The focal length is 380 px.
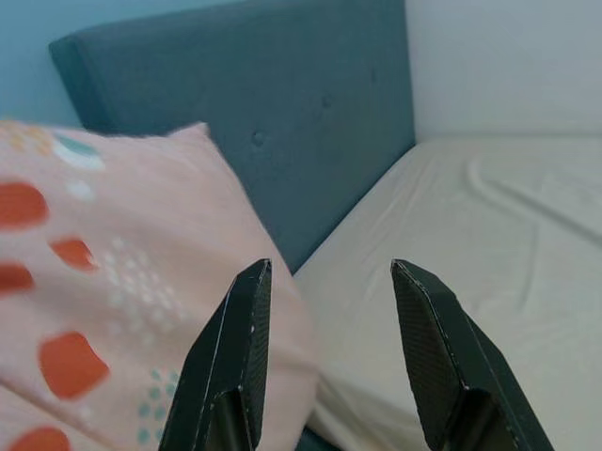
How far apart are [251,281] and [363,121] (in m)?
0.823

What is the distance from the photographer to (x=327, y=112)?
77.4cm

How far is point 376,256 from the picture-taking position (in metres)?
0.727

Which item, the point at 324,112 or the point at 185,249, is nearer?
the point at 185,249

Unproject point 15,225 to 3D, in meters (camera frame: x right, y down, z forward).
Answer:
(-0.164, 0.002, 0.218)

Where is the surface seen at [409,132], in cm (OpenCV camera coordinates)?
(29.6, -24.2, 104.4)

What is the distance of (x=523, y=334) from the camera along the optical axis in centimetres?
50.0

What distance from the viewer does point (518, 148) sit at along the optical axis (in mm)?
884

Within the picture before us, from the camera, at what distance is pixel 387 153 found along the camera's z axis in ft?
3.186

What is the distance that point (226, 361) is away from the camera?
0.236 feet

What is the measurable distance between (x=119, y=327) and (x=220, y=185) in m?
0.191

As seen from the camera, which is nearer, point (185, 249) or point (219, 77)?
point (185, 249)

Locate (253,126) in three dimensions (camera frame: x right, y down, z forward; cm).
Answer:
(-7.7, -15.2, 61.3)

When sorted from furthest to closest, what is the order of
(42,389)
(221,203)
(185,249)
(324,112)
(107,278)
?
(324,112), (221,203), (185,249), (107,278), (42,389)

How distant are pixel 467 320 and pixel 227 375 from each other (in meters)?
0.050

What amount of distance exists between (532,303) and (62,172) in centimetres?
58.1

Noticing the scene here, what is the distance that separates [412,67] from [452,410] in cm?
102.9

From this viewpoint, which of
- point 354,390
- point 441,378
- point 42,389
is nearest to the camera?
point 441,378

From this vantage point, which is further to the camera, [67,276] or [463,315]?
[67,276]

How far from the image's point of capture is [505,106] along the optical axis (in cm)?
89.7

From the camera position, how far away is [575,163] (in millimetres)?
797

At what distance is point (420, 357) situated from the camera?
0.287ft
